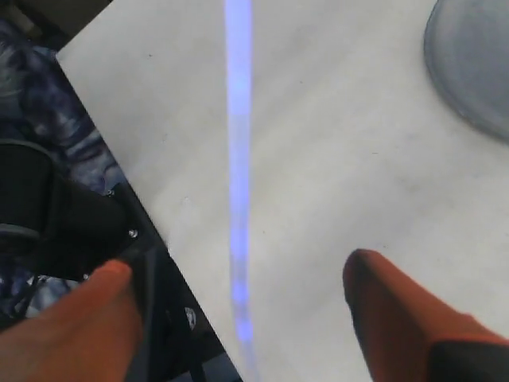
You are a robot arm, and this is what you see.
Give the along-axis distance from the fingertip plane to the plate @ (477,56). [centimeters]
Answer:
Around 29.1 cm.
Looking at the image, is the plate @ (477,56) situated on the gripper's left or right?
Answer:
Right.
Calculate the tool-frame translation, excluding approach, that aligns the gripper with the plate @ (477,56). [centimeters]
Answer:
Right: 21.8 cm and up: 4.6 cm.
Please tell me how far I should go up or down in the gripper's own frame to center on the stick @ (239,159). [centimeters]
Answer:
Down: 7.0 cm.
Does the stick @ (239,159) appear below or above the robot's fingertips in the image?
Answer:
Above.
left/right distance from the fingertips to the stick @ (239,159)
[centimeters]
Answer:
Left: 1.2 cm.
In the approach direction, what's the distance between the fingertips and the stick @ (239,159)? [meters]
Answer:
Around 0.333 m.
